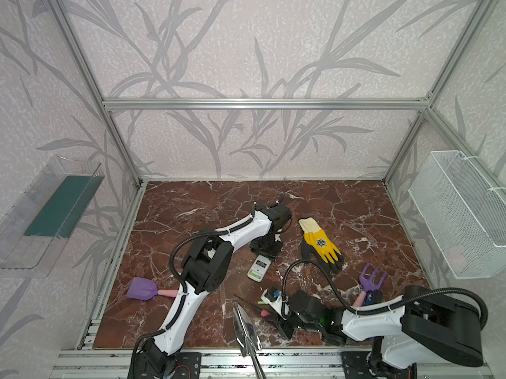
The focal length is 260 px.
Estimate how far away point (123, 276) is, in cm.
94.7
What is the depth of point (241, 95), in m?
0.974
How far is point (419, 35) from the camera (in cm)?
82.1
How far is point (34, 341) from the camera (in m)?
0.696
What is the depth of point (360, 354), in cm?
77.7
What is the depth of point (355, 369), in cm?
75.2
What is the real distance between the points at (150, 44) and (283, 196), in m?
0.756
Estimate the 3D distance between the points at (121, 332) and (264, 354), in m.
0.451
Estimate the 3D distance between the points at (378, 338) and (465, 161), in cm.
58.2
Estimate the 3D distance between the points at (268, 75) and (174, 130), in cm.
43.8
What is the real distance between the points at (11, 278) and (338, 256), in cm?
96.4
